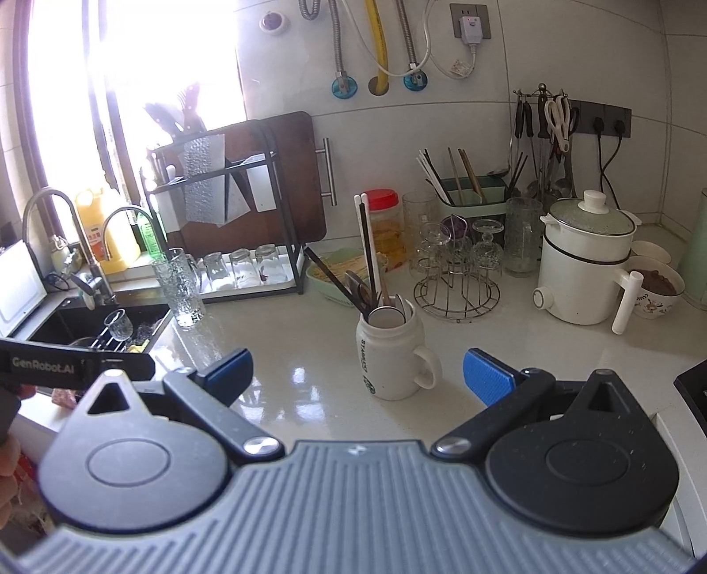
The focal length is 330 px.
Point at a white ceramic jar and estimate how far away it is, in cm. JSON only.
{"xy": [396, 359], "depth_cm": 37.9}
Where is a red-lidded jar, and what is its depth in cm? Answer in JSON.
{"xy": [386, 222], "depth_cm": 68.9}
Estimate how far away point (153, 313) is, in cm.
75.8
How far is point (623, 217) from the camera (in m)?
0.395
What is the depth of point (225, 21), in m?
0.544
